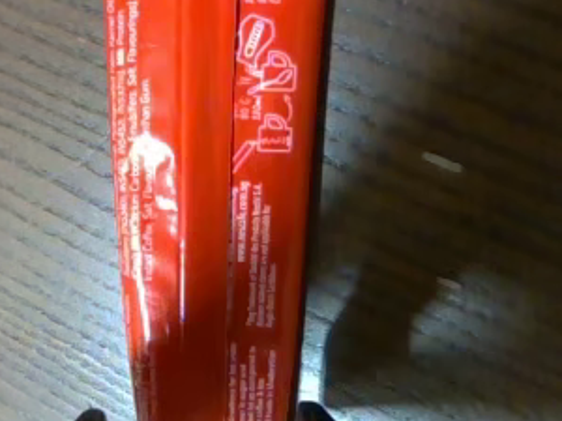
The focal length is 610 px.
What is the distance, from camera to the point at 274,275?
0.276 feet

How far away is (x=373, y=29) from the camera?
3.23 inches

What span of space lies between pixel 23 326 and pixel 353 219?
71 mm

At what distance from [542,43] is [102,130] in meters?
0.063

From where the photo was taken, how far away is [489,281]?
0.088 meters

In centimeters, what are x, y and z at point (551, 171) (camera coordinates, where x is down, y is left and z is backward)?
(-0.5, -3.3, -8.2)

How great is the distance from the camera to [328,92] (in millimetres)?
86

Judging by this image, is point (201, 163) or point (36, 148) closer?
point (201, 163)

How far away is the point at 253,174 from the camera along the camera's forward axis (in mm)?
80

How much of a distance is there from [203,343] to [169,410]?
12 mm

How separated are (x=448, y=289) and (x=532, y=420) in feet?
0.076

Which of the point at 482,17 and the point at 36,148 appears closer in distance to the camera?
the point at 482,17

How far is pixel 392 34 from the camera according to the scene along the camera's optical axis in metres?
0.082

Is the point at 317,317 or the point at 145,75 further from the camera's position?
the point at 317,317

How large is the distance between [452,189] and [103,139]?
0.177ft

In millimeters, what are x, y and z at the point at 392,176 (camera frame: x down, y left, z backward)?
(-5, -15, -87)

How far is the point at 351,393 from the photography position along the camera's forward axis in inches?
3.93

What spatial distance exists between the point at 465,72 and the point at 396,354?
0.139 ft

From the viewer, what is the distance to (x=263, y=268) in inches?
3.27

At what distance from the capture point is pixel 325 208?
91 millimetres

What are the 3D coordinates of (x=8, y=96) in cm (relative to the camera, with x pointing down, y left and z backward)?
(-2.0, 4.7, -10.1)
